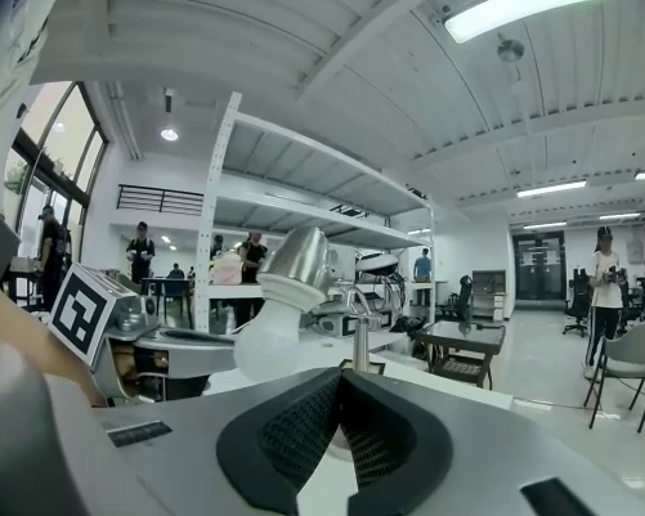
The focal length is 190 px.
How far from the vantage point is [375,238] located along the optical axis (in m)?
1.60

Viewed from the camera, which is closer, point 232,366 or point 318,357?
point 232,366

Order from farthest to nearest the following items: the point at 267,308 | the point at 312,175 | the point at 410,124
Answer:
the point at 410,124, the point at 312,175, the point at 267,308

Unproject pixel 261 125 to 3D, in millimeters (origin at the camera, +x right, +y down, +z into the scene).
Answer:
(-321, -682, 891)

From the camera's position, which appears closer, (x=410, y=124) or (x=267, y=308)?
(x=267, y=308)

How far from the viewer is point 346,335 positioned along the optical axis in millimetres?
1291

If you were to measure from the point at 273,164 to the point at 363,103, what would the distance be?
4.306 feet

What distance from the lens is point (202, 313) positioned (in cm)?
68.8

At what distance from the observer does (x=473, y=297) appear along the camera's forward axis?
155.38 inches

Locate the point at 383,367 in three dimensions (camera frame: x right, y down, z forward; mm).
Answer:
(194, 359, 559)

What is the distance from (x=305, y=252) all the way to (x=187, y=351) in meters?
0.14

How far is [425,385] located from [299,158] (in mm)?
1359

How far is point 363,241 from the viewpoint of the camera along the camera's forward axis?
5.789ft

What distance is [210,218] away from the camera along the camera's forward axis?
73.7cm

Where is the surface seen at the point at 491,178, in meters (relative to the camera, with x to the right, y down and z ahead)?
(2.956, -1.488, 2.607)

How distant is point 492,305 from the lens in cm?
350.8

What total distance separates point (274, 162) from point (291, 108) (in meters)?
1.10

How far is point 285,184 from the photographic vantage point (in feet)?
5.19

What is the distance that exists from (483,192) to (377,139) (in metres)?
2.72

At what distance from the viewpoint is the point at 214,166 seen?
0.75m

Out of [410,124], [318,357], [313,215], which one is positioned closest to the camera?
[318,357]

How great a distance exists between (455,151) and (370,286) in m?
2.31

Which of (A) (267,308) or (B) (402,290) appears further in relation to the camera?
(B) (402,290)
